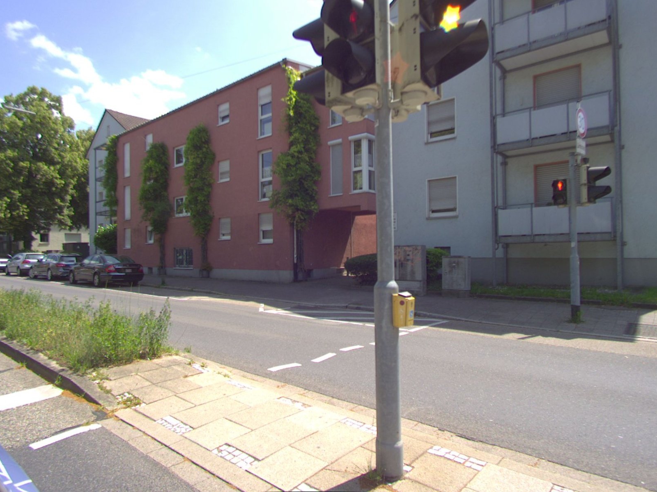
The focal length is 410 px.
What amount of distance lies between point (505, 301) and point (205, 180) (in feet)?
50.4

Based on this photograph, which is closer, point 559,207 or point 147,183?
point 559,207

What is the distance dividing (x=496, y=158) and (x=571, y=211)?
10.8 feet

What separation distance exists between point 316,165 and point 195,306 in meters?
8.25

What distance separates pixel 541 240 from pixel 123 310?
1169 cm

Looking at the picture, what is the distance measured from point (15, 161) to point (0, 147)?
9.01 feet

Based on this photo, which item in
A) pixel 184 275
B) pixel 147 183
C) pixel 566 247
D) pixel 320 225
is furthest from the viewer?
pixel 147 183

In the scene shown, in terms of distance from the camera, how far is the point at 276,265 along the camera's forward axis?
17497mm

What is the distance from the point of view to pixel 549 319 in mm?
9007

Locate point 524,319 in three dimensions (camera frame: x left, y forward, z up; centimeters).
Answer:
(-429, 913, -157)

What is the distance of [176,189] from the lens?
22.7 m

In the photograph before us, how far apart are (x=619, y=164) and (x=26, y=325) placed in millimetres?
13579

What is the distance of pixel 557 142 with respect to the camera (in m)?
11.7

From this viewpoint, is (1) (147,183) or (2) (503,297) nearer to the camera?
(2) (503,297)

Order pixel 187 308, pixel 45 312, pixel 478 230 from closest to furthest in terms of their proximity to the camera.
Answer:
pixel 45 312 → pixel 187 308 → pixel 478 230

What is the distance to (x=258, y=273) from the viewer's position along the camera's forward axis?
18.2 m

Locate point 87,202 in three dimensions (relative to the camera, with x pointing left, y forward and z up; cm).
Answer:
(2641, 4394, 464)

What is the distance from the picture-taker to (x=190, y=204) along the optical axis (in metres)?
20.4

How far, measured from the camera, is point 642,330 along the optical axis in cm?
791

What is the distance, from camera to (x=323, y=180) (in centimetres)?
1705

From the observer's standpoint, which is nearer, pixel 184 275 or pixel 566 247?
pixel 566 247

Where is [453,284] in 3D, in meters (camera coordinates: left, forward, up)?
(-3.66, 12.14, -1.10)

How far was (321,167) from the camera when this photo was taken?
17.1 meters
